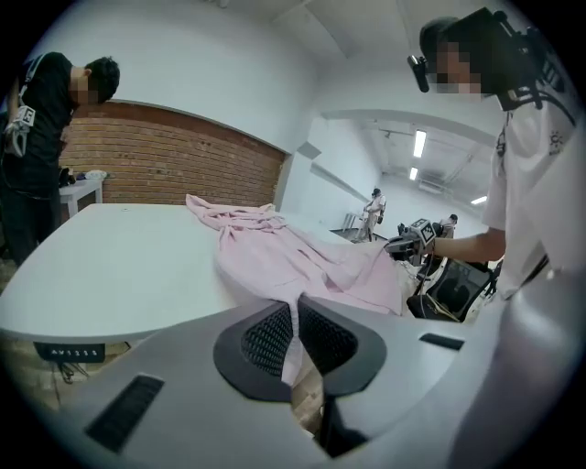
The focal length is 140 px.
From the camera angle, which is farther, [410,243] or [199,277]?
[410,243]

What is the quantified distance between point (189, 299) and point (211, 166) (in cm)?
157.8

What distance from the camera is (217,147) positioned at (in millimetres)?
1255

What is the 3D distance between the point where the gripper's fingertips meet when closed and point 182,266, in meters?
0.255

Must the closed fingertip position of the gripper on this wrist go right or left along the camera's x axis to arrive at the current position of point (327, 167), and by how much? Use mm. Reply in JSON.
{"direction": "right", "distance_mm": 670}

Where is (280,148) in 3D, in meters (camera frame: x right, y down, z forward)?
(-0.173, -1.107, 1.698)

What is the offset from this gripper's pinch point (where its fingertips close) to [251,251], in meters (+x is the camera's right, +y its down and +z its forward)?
(-0.113, -0.002, 0.225)

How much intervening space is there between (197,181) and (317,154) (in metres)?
1.711

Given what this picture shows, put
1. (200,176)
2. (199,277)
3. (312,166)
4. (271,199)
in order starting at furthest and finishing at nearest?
(312,166), (271,199), (200,176), (199,277)

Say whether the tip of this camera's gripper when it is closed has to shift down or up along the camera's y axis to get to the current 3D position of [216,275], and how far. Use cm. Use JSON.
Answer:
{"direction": "down", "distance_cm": 3.3}

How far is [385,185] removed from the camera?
17.940 feet

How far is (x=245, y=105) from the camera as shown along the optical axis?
1.133 metres

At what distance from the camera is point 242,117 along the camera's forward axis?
1.179 m

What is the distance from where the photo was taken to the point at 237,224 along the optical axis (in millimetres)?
460

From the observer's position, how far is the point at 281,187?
2.008m

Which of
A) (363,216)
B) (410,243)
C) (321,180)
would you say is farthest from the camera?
(363,216)

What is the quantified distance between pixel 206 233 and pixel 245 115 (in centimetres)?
150.7

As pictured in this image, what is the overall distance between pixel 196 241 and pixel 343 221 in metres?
4.727

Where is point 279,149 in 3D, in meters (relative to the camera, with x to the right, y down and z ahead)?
(-0.189, -1.115, 1.733)

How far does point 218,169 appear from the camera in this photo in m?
1.376

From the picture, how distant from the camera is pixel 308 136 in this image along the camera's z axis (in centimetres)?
164.3

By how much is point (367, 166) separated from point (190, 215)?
16.743ft

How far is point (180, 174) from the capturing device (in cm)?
110.9

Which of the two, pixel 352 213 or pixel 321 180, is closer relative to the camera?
pixel 321 180

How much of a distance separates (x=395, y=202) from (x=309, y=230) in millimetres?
6378

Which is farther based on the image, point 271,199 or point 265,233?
point 271,199

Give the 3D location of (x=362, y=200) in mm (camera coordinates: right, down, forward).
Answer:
(2761, -1246, 5175)
